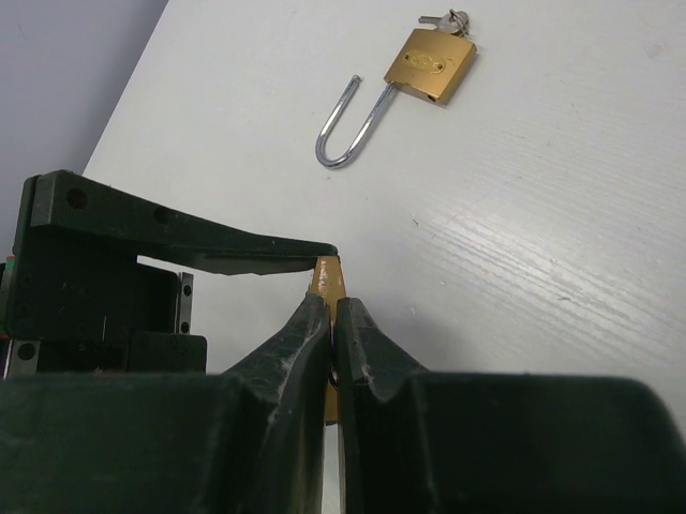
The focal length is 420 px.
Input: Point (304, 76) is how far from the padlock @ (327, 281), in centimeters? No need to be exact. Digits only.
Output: 29
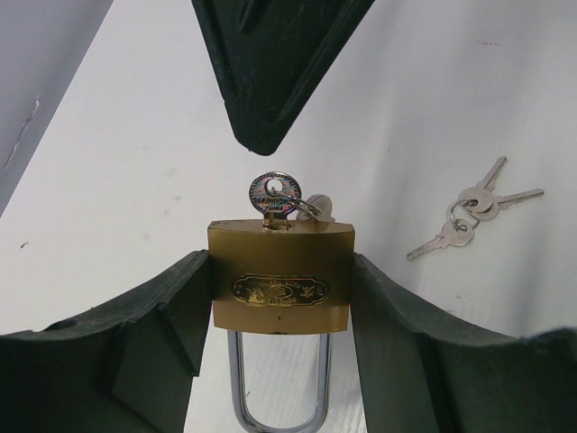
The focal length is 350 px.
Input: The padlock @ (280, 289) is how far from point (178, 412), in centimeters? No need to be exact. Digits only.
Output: 5
